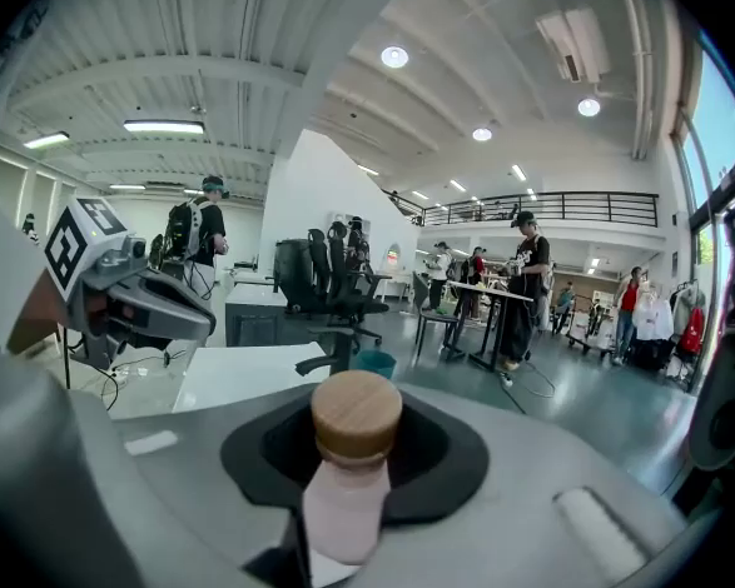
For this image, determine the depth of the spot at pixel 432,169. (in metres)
6.71 m.

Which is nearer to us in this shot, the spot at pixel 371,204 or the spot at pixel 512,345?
The spot at pixel 512,345.

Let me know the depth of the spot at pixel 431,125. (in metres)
4.77 m.

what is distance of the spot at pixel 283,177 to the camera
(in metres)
2.60 m.

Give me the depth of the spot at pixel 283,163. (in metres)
2.51 m.

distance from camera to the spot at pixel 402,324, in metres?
2.84 m.

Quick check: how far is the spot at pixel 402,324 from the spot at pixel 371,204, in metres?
2.84 m.

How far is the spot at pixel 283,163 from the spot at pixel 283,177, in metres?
0.23 m.

